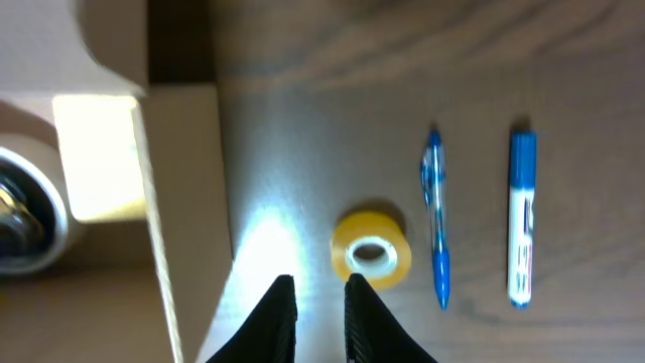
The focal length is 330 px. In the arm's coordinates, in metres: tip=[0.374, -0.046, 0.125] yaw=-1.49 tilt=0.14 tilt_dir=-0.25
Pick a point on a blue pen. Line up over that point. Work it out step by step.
Blue pen: at (433, 164)
Where the gripper would land: (311, 172)
Error right in the image ≈ 0.083 m
Error up in the image ≈ 0.007 m
Image right, in the arm's axes = (cos(yaw), sin(yaw)) = (cos(-1.49), sin(-1.49)) = (0.081, -0.997)
Image up, in the arm's axes = (-sin(yaw), cos(yaw)) = (0.997, 0.081)
Move = error right × image right + error up × image up = 0.083 × (0.081, -0.997) + 0.007 × (0.997, 0.081) = (0.014, -0.082) m
Target = tip + move = (0.374, -0.046) + (0.014, -0.082) = (0.388, -0.128) m
Distance to move = √(0.014² + (-0.082)²) = 0.083 m
Already lined up (within 0.02 m)? 0.083 ≥ 0.02, so no
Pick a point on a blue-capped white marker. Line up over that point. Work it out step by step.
Blue-capped white marker: at (522, 137)
Where the gripper would land: (311, 172)
Error right in the image ≈ 0.137 m
Error up in the image ≈ 0.027 m
Image right, in the arm's axes = (cos(yaw), sin(yaw)) = (cos(-1.49), sin(-1.49)) = (0.081, -0.997)
Image up, in the arm's axes = (-sin(yaw), cos(yaw)) = (0.997, 0.081)
Move = error right × image right + error up × image up = 0.137 × (0.081, -0.997) + 0.027 × (0.997, 0.081) = (0.038, -0.134) m
Target = tip + move = (0.374, -0.046) + (0.038, -0.134) = (0.412, -0.180) m
Distance to move = √(0.038² + (-0.134)²) = 0.139 m
Already lined up (within 0.02 m)? 0.139 ≥ 0.02, so no
